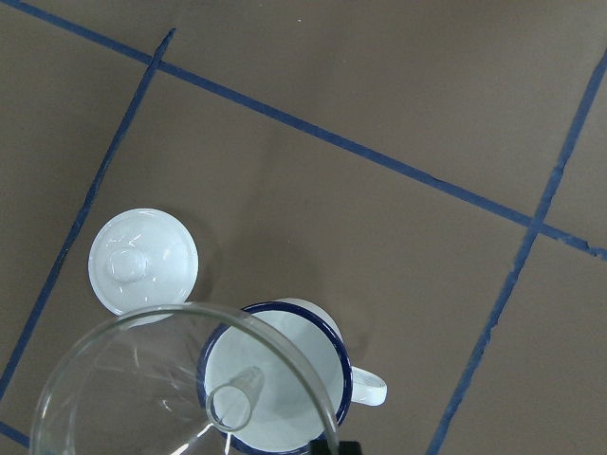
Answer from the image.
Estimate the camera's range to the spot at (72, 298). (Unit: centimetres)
Roughly 42.1 centimetres from the viewpoint.

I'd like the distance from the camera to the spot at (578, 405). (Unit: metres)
Approximately 0.356 metres.

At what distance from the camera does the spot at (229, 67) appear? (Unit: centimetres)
Depth: 40.7 centimetres.

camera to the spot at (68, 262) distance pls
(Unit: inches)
It's about 16.7 inches away.

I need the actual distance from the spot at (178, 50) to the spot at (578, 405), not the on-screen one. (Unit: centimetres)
Looks like 46.6 centimetres.

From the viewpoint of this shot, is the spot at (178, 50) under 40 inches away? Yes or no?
yes

